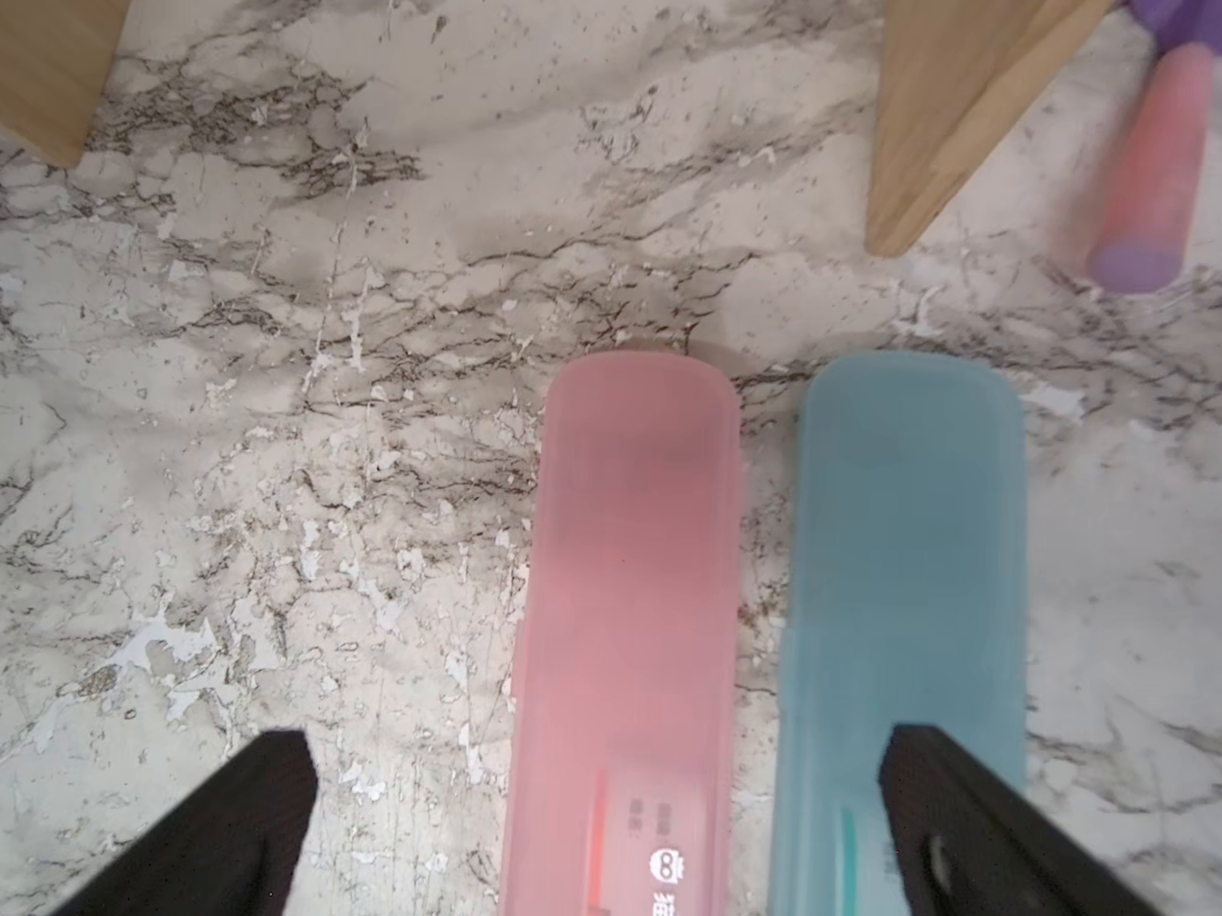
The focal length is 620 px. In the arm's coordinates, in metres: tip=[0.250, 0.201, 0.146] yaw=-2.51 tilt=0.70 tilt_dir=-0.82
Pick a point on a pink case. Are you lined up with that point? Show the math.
Pink case: pixel (625, 616)
Where the gripper would land if lowered straight down: (620, 657)
Error right in the image ≈ 0.002 m
Error up in the image ≈ 0.013 m
Image right, in the arm's axes = (cos(yaw), sin(yaw)) = (cos(-2.51), sin(-2.51)) = (-0.807, -0.590)
Image up, in the arm's axes = (-sin(yaw), cos(yaw)) = (0.590, -0.807)
Move = error right · image right + error up · image up = 0.002 · (-0.807, -0.590) + 0.013 · (0.590, -0.807) = (0.006, -0.012) m
Goal = tip + move = (0.250, 0.201) + (0.006, -0.012) = (0.256, 0.189) m
Distance to move = √(0.006² + (-0.012)²) = 0.013 m
Lined up (within 0.02 m)? 0.013 < 0.02, so yes
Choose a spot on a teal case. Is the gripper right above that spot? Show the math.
Teal case: pixel (907, 560)
Where the gripper would land if lowered straight down: (620, 657)
Error right in the image ≈ 0.102 m
Error up in the image ≈ 0.032 m
Image right, in the arm's axes = (cos(yaw), sin(yaw)) = (cos(-2.51), sin(-2.51)) = (-0.807, -0.590)
Image up, in the arm's axes = (-sin(yaw), cos(yaw)) = (0.590, -0.807)
Move = error right · image right + error up · image up = 0.102 · (-0.807, -0.590) + 0.032 · (0.590, -0.807) = (-0.063, -0.086) m
Goal = tip + move = (0.250, 0.201) + (-0.063, -0.086) = (0.187, 0.115) m
Distance to move = √((-0.063)² + (-0.086)²) = 0.107 m
Lined up (within 0.02 m)? 0.107 ≥ 0.02, so no
